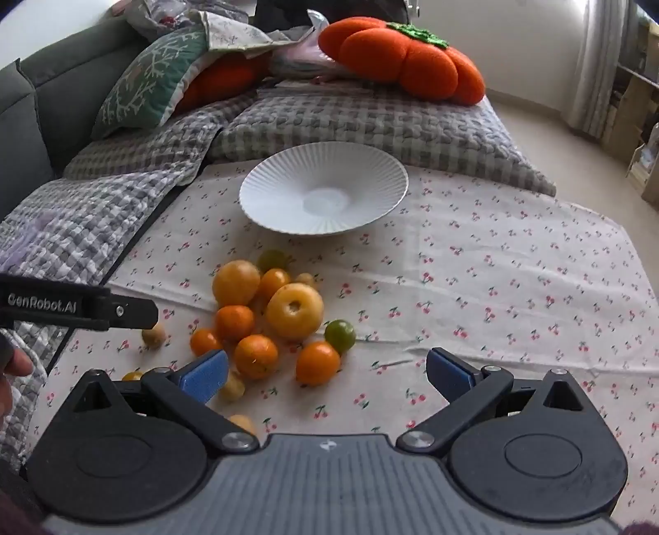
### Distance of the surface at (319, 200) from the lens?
0.394 metres

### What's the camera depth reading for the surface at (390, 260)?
0.326 metres

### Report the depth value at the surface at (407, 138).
0.428 metres

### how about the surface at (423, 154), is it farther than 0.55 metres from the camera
no

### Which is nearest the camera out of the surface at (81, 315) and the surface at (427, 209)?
the surface at (81, 315)

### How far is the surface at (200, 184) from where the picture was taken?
0.464 metres

